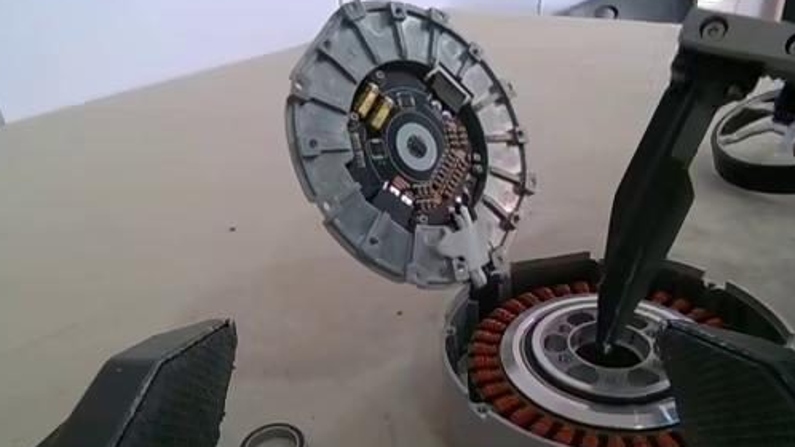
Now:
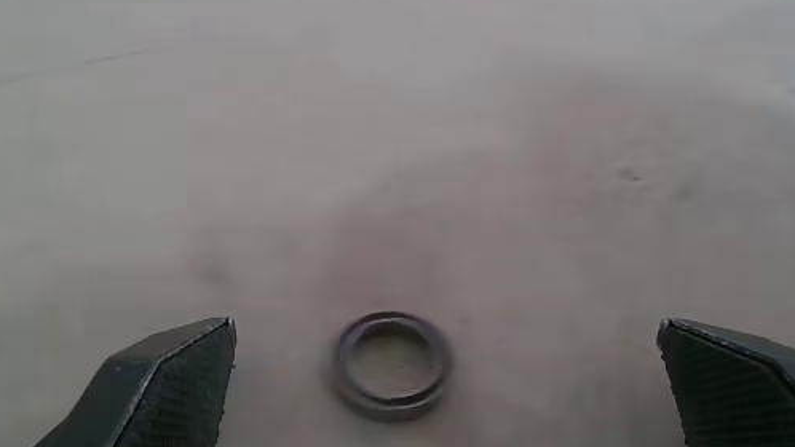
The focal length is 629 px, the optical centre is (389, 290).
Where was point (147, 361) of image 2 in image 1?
on the gripper
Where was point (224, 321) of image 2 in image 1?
on the gripper
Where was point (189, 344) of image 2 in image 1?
on the gripper
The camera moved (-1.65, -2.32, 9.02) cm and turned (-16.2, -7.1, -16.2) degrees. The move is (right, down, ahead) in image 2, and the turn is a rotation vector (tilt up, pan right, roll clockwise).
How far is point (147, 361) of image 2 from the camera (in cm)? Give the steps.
Same point in image 1: it moves with the camera, so can't triangulate
Depth by eye ≈ 7.4 cm
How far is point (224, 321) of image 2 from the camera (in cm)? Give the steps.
Same point in image 1: it moves with the camera, so can't triangulate
Depth by eye ≈ 9.7 cm
